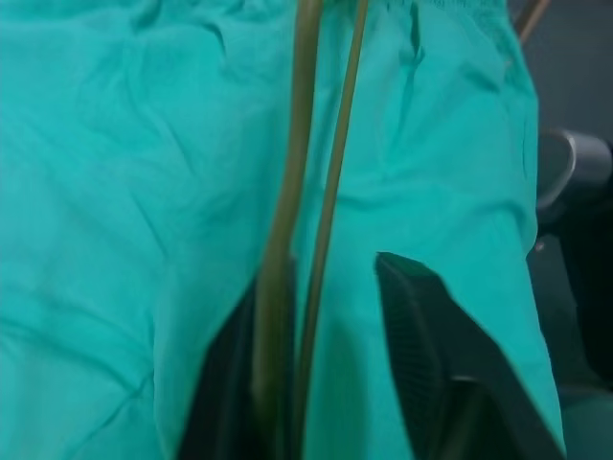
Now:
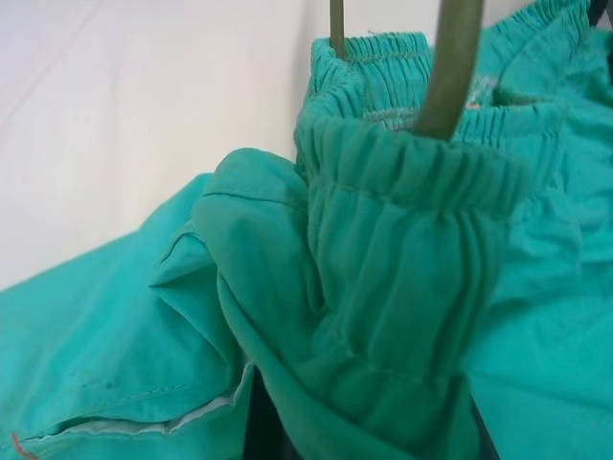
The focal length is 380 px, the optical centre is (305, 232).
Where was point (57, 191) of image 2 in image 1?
out of view
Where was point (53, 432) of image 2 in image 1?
out of view
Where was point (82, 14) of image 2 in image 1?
out of view
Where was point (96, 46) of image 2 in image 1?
out of view
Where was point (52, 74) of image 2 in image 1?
out of view
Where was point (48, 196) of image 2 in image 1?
out of view
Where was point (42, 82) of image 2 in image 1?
out of view
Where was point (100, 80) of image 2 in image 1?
out of view
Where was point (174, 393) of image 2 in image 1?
out of view
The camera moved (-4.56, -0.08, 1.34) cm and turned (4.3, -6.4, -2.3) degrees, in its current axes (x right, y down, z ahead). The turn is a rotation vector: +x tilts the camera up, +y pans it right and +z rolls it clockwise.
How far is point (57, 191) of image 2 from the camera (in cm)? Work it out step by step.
Match in image 1: out of view, so can't triangulate
Depth by eye ≈ 20.9 cm
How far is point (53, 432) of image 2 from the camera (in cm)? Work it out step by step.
Match in image 1: out of view, so can't triangulate
Depth by eye ≈ 10.0 cm
